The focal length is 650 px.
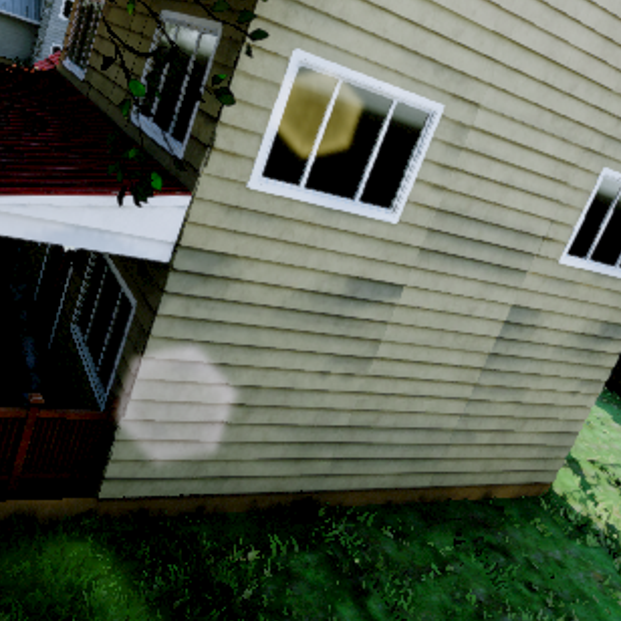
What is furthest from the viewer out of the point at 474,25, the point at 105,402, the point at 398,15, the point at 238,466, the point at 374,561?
the point at 374,561

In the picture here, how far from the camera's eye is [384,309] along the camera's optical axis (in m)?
7.95

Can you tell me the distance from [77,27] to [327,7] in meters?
7.45

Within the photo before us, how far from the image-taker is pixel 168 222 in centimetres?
601

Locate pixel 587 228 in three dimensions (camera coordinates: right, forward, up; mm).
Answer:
(3817, 9259, 1184)

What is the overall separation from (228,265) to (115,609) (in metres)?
3.45

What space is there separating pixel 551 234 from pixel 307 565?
522 centimetres

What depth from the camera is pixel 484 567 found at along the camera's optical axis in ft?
30.5

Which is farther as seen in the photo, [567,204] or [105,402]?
[567,204]

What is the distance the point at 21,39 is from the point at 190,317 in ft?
139

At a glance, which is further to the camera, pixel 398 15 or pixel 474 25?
pixel 474 25

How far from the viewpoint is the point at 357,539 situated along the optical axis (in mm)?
8779

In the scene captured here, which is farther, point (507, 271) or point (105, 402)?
point (507, 271)

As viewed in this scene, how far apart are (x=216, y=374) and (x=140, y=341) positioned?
0.96m

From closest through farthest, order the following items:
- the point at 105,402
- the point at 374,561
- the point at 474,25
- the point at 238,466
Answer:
1. the point at 474,25
2. the point at 105,402
3. the point at 238,466
4. the point at 374,561

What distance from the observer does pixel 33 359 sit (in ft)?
29.5

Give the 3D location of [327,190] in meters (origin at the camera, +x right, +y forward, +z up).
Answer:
(0.17, 6.80, 1.30)

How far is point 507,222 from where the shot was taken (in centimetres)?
831

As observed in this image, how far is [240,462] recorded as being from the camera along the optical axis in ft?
26.0

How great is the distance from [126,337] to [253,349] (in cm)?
140

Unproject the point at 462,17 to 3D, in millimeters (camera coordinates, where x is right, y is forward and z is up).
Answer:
(1575, 6573, 3072)

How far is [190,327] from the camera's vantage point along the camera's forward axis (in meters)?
6.68

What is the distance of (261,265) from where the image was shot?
676 cm
